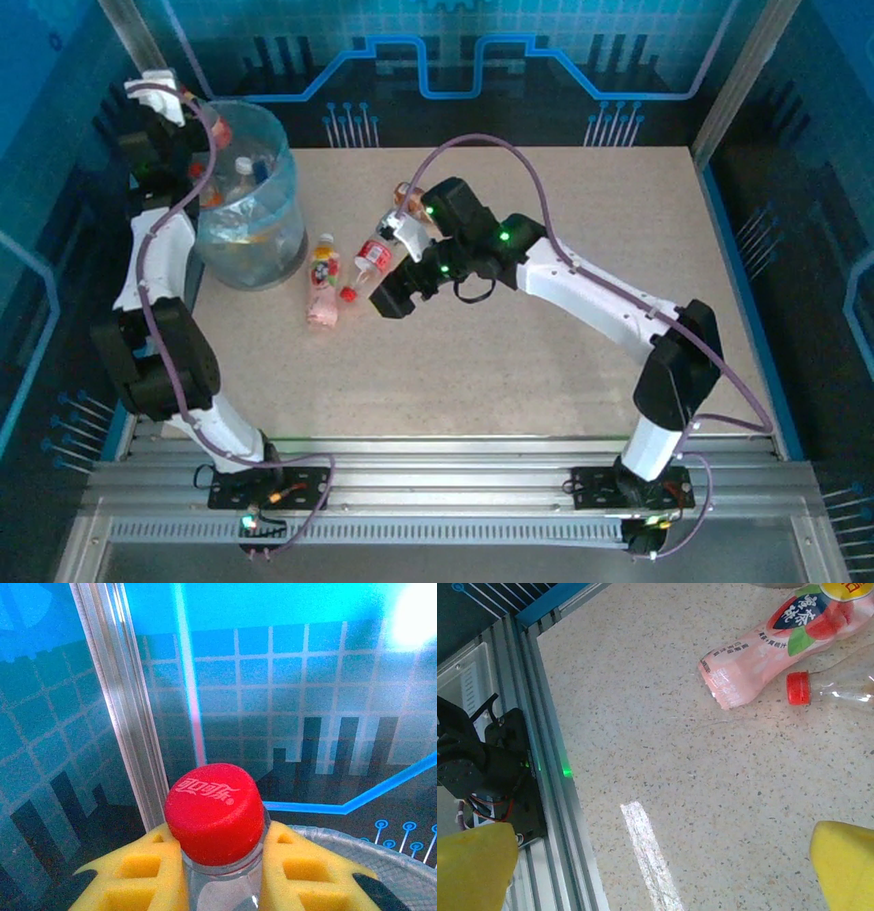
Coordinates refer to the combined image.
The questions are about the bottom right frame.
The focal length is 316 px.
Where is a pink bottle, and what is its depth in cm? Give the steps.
Pixel: (786, 629)
Edges: (789, 597), (824, 645)
Apparent size = sqrt((824 - 789)^2 + (645 - 597)^2) = 59 px
Actual size: about 5.4 cm
Depth = focal length * actual size / apparent size = 316 * 5.4 / 59 = 28.9 cm
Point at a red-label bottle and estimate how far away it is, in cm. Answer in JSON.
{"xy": [862, 685], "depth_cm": 25.3}
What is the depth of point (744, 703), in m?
0.310
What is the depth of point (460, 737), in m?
0.329
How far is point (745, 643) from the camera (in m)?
0.294
